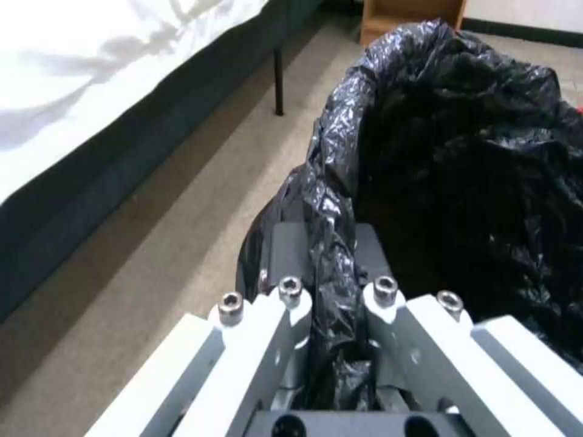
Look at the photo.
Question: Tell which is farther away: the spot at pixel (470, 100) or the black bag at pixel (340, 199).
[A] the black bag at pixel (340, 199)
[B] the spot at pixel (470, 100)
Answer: [B]

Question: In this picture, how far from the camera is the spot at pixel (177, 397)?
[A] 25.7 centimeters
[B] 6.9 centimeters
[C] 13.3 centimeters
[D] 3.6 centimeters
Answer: [B]

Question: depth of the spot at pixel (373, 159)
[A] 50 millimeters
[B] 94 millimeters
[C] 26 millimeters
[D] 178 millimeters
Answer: [D]

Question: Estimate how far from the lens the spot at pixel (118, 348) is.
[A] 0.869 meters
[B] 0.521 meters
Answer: [B]

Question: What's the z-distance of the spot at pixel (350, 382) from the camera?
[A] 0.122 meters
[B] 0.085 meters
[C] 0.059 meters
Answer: [B]

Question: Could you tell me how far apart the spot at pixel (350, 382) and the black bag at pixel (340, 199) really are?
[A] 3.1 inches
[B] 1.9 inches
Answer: [B]

